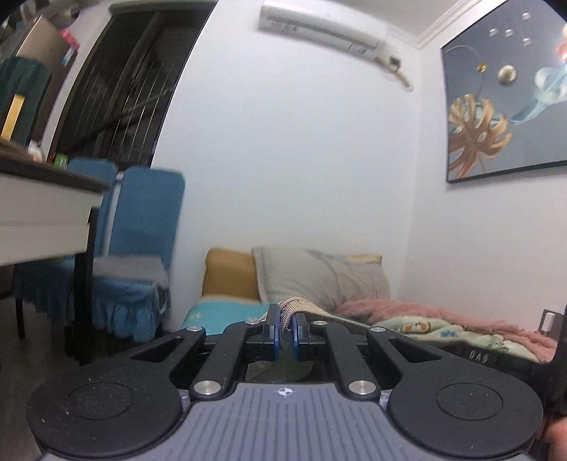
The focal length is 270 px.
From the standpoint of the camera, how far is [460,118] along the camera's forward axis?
3.388ft

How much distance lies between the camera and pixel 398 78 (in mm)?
1387

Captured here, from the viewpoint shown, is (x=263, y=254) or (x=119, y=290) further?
(x=263, y=254)

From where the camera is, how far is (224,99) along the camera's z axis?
4.082ft

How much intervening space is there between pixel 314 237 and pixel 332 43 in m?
1.234

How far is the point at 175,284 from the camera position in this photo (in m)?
1.269

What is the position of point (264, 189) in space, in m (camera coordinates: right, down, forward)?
(-0.103, -0.296, 1.312)

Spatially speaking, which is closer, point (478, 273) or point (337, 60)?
point (478, 273)

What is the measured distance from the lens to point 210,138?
1.254 metres

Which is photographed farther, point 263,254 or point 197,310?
point 263,254

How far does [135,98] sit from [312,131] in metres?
1.118

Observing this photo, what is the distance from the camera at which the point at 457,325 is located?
0.746 m

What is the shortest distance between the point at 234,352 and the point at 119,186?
1424 mm

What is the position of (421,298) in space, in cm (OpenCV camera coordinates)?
(72.1, 26.5, 126.1)

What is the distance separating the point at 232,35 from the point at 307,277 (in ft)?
4.863

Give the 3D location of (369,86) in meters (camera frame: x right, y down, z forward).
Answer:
(0.520, -1.003, 1.362)

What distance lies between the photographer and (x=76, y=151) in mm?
1187

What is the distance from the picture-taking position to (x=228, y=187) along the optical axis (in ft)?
4.213

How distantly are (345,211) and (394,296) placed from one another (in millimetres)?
594

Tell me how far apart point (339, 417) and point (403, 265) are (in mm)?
1577

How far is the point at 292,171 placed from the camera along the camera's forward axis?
4.357 ft
